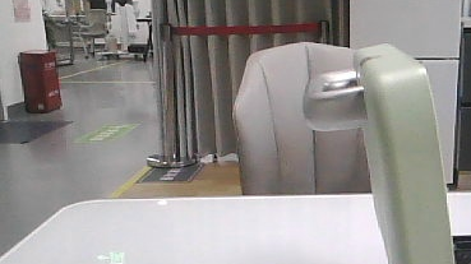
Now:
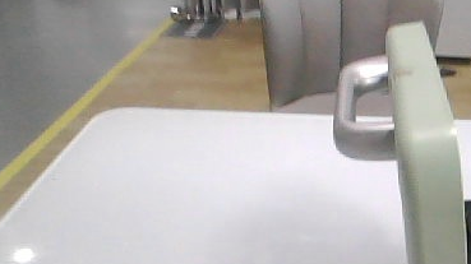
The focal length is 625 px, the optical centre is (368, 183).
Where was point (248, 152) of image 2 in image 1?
[222, 227]
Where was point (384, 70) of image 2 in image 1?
[353, 75]
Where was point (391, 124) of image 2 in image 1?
[360, 95]
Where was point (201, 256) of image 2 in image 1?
out of view
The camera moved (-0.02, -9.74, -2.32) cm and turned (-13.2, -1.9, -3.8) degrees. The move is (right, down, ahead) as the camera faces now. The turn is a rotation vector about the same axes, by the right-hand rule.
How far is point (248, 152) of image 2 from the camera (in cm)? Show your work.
Match in image 1: (222, 227)
Lens distortion: small
Corrected for the turn = (222, 227) rotated by (13.2, 1.9, 3.8) degrees = (244, 73)
Shift in y = 73 - 152 = -79 px
Pixels from centre = 73 - 183 = -110 px
Depth = (focal length × move down - pixels from centre × move ahead) / shift = (625 × (-9.74) - (-110) × (-2.32)) / (-79) = (-6087.5 - 255.2) / (-79) = -6342.7 / (-79) = 80.3 cm
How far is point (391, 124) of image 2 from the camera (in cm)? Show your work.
Match in image 1: (360, 95)
Lens distortion: small
Corrected for the turn = (360, 95) rotated by (13.2, 1.9, 3.8) degrees = (392, -59)
Shift in y = -59 - 124 = -183 px
Pixels from centre = -59 - 183 = -242 px
Depth = (focal length × move down - pixels from centre × move ahead) / shift = (625 × (-9.74) - (-242) × (-2.32)) / (-183) = (-6087.5 - 561.44) / (-183) = -6648.94 / (-183) = 36.3 cm
